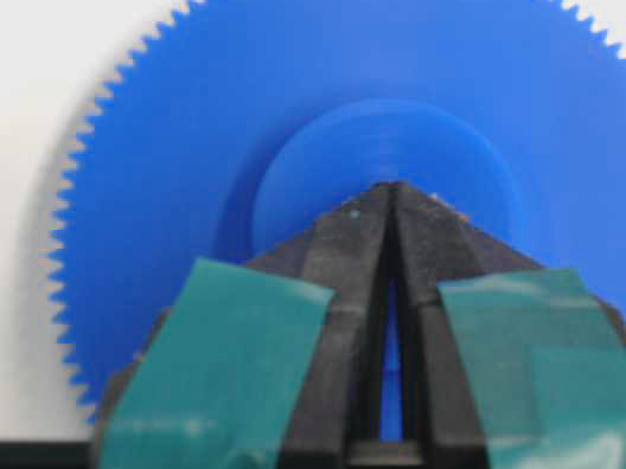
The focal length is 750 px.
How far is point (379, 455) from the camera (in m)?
0.073
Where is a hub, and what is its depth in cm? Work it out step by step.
Pixel: (387, 164)
Endpoints: (262, 179), (508, 168)
Span in the image = √((508 - 262)² + (179 - 168)²) = 246 px
Real span ≈ 5.0 cm
Depth = focal length · real span / span in the image = 750 · 5.0 / 246 = 15.2 cm
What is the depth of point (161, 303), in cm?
15.0
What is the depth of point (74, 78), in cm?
13.2
